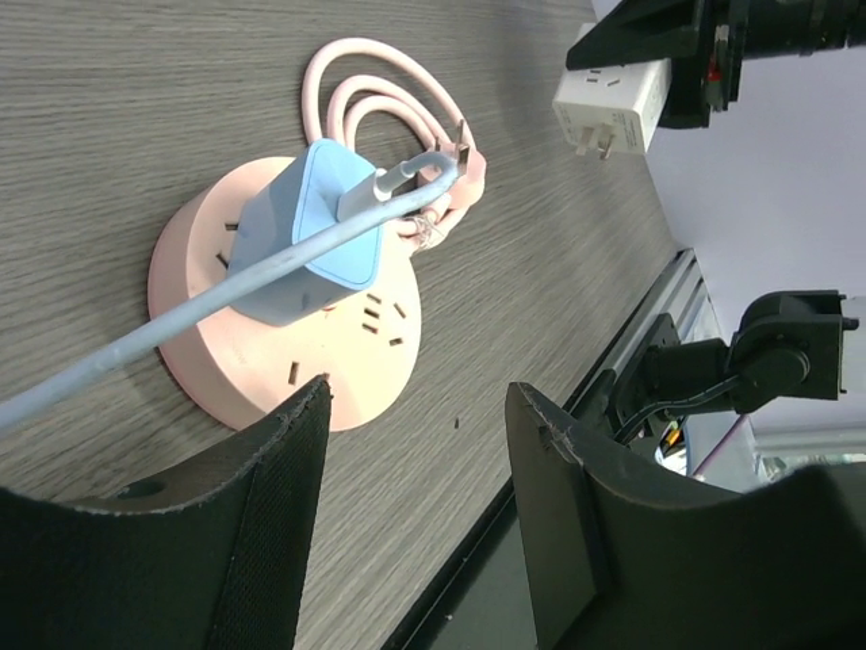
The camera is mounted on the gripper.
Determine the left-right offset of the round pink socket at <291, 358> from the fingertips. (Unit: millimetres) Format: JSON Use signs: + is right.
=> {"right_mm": -43}
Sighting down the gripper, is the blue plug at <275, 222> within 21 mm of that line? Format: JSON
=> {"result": false}
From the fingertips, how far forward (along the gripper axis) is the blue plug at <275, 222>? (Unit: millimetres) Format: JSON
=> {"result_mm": 33}
